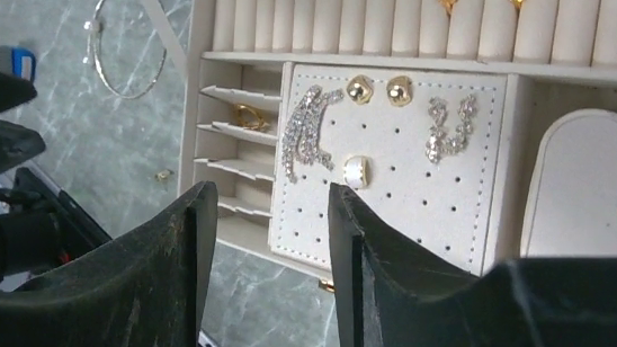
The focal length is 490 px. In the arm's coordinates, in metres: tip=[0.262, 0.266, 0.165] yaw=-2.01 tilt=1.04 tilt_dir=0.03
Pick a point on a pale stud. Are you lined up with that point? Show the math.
Pale stud: pixel (355, 171)
Going straight down, the gripper lands at: (391, 177)
Offset right in the image ≈ -0.016 m
Offset up in the image ≈ 0.002 m
Image right, in the arm's axes = (cos(yaw), sin(yaw)) = (cos(-2.01), sin(-2.01)) = (-0.425, -0.905)
Image up, in the arm's axes = (-sin(yaw), cos(yaw)) = (0.905, -0.425)
Move = offset right × image right + offset up × image up = -0.016 × (-0.425, -0.905) + 0.002 × (0.905, -0.425) = (0.009, 0.014) m
Goal = tip + move = (0.262, 0.266) + (0.009, 0.014) = (0.271, 0.280) m
Length of the move = √(0.009² + 0.014²) = 0.017 m
Lined up (within 0.02 m)? 0.017 < 0.02, so yes
